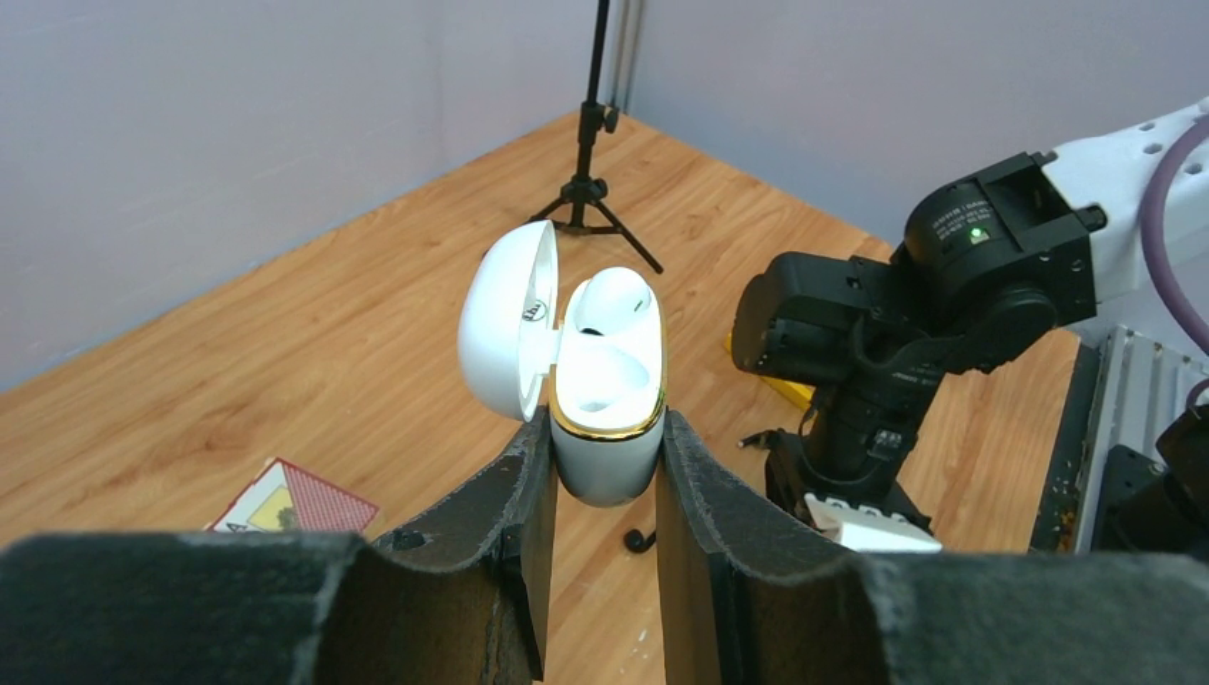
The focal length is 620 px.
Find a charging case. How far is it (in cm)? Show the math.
Location: (602, 356)
Opposite edges: (482, 259), (660, 440)
Span in pixels = √((660 − 482)² + (440 − 259)²) = 254 px
True span ≈ 4.8 cm
Distance = focal length × true span / span in pixels = 620 × 4.8 / 254 = 11.7 cm
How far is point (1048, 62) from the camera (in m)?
0.624
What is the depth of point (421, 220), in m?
0.678
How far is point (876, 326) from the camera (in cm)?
31.2
